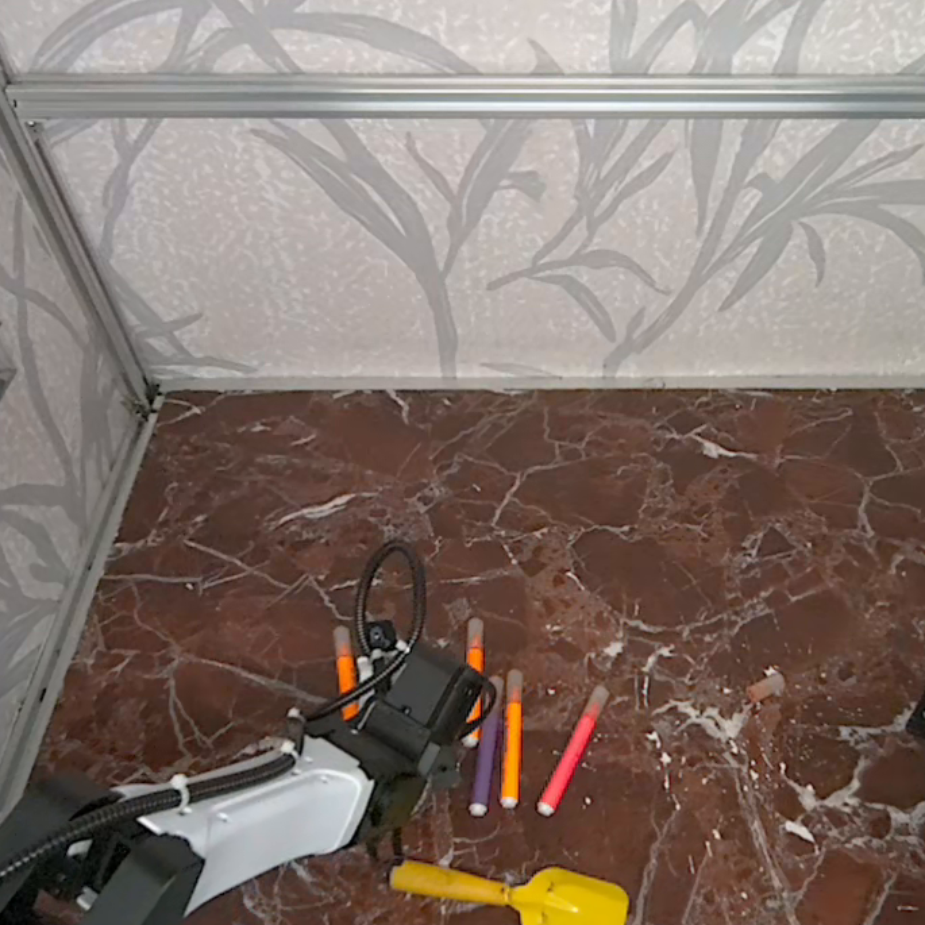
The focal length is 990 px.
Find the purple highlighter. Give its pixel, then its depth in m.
(490, 743), 0.926 m
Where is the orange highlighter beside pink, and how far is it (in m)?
(513, 719), 0.945 m
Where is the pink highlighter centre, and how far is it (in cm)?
(558, 786), 90.8 cm
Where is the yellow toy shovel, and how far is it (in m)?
(571, 916), 0.824 m
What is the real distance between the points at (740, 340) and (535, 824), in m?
0.64
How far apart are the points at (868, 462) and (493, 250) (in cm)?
50.4
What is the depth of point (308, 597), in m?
1.05
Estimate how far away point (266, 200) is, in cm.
107.5
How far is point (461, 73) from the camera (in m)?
0.97
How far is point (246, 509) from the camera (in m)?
1.12
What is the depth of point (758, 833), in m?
0.89
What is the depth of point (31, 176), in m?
1.01
